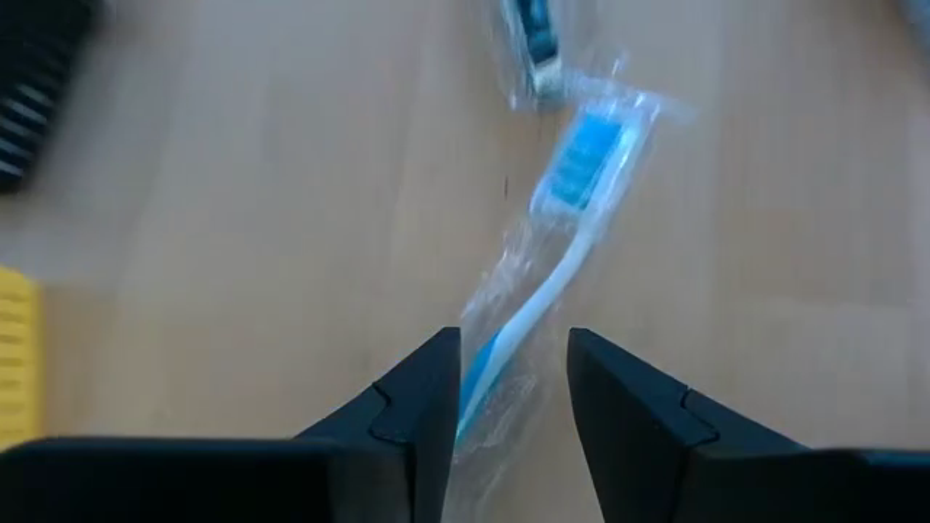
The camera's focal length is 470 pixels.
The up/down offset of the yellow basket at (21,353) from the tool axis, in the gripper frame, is 2.1 cm down.
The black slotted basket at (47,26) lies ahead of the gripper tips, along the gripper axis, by 8.6 cm.
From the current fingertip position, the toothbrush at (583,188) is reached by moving 2.2 cm to the right, 3.0 cm up and 3.8 cm forward.
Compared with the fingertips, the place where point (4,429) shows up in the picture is lower.
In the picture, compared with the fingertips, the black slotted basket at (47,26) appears higher.
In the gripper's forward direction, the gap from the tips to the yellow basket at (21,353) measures 3.2 cm.
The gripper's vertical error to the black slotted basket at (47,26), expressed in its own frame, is 7.8 cm up.
